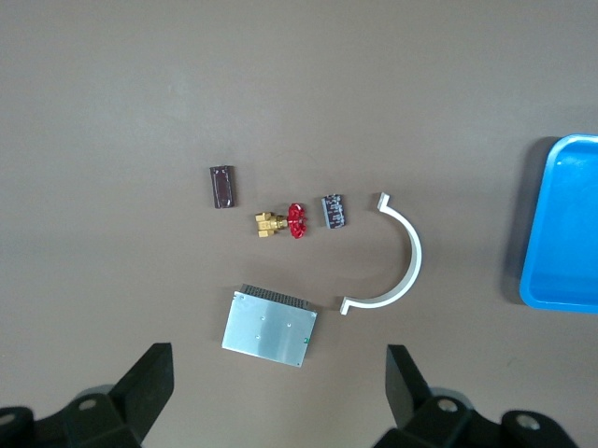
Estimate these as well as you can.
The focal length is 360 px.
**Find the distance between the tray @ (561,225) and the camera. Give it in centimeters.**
Looks like 55.5 cm.

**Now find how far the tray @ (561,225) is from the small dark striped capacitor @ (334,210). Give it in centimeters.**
Best guess: 35.6 cm.

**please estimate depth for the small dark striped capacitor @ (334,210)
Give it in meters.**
0.531 m.

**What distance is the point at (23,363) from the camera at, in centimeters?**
I'd say 61.6 cm.

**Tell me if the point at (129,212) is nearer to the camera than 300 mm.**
no

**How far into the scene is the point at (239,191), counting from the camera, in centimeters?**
Roughly 55.5 cm.

